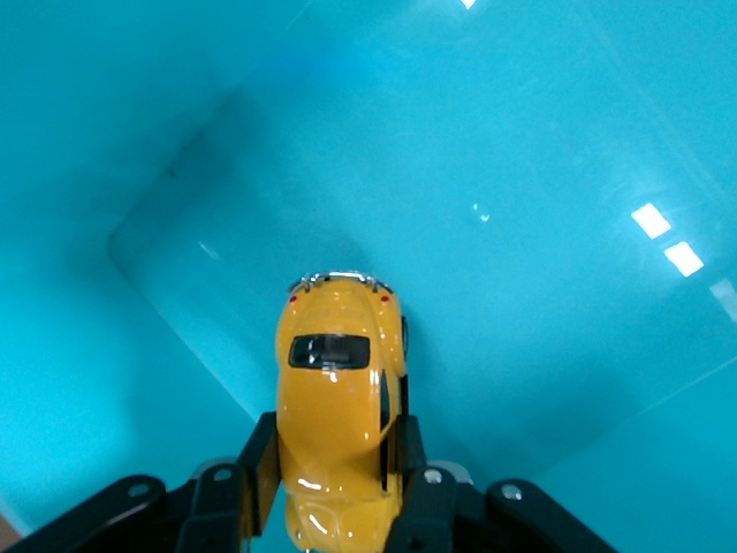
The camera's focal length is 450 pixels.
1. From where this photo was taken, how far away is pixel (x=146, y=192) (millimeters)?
Roughly 209 millimeters
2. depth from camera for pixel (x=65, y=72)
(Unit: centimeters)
Roughly 13.0 centimeters
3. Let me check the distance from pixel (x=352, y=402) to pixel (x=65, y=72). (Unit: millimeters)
Roughly 131 millimeters
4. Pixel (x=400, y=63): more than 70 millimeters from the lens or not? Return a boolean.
True
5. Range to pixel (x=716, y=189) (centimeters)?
Roughly 16.2 centimeters
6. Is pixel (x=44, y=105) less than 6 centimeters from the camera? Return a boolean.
False
